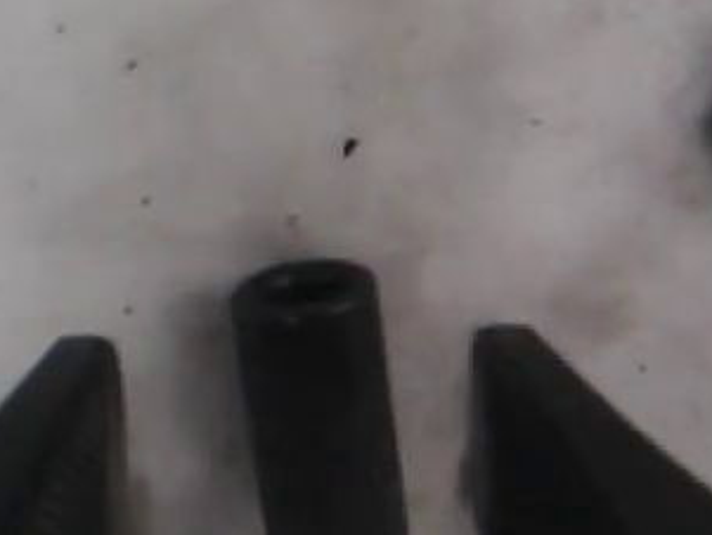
How much distance separates the camera from the short black cylindrical sleeve @ (318, 417)?
a: 5 inches
b: 2 inches
c: 4 inches
d: 1 inch
Answer: a
When you look at this photo, can you tell me which of the two, the spot at (590, 79) or the spot at (69, 526), is positioned farther away from the camera that took it?
a: the spot at (590, 79)
b: the spot at (69, 526)
Answer: a
In this photo, does the spot at (237, 529) lie less than 10 inches from the point the shot was taken from?
a: No
b: Yes
Answer: b
